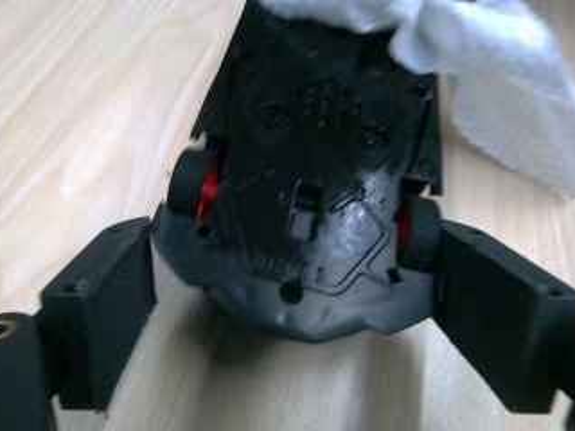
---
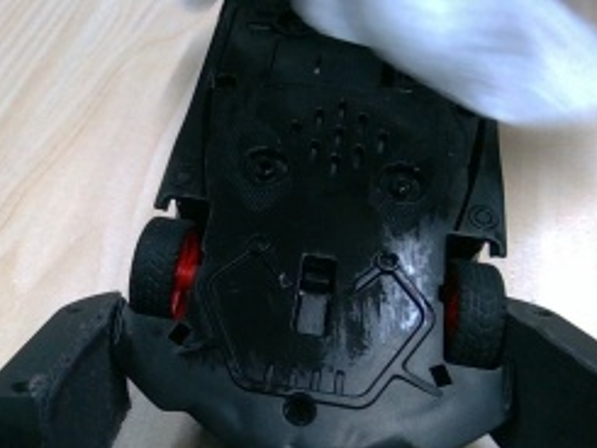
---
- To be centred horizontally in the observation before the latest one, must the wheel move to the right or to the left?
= left
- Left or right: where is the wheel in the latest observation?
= left
